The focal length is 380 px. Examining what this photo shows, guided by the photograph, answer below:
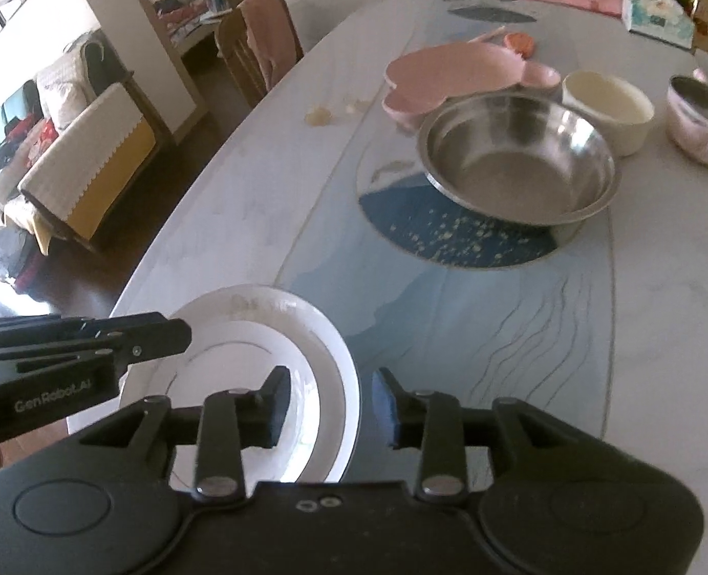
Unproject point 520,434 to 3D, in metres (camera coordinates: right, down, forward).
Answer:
(0.036, 0.032, 0.073)

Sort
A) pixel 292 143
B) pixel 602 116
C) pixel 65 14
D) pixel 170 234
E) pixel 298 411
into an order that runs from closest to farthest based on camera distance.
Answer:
pixel 298 411, pixel 602 116, pixel 170 234, pixel 292 143, pixel 65 14

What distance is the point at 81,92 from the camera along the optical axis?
1370mm

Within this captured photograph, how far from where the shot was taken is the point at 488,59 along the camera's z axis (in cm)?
45.5

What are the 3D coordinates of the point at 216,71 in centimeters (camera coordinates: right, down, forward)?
(-110.8, -178.9, 263.5)

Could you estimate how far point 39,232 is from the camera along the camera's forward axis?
4.447 feet

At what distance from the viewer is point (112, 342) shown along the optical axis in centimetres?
13.0

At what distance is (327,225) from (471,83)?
303mm

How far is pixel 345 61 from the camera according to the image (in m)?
0.571

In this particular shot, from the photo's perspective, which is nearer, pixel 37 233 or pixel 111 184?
pixel 37 233

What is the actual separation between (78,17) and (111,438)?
235.5 cm

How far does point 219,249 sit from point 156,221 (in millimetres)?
1562

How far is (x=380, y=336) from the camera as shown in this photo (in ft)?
0.985

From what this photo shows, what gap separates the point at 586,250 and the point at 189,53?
12.324 feet

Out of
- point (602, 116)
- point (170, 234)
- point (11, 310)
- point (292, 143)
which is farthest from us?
point (11, 310)

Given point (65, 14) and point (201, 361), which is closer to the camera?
point (201, 361)

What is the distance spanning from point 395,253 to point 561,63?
1.494 ft

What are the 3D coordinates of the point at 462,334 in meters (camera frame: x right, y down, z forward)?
(0.084, 0.036, 0.286)

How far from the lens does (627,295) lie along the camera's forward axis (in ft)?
0.870

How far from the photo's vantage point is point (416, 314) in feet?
0.995

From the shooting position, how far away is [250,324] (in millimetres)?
306

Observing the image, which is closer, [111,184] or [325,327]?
[325,327]

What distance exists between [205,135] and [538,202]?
216.4cm
